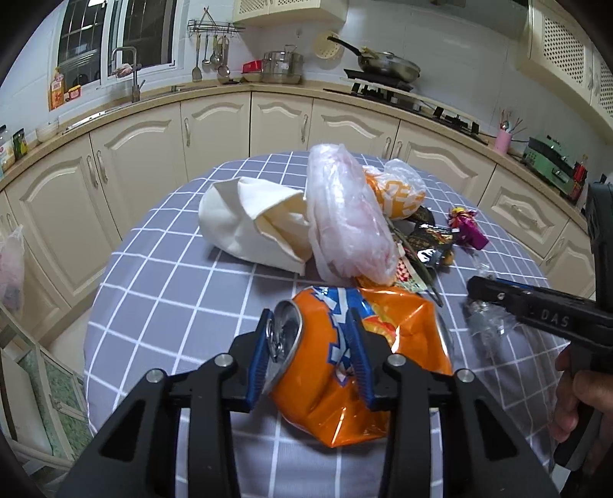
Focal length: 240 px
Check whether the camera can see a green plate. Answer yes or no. no
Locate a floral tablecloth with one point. not in the image
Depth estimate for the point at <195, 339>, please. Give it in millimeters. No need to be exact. 136
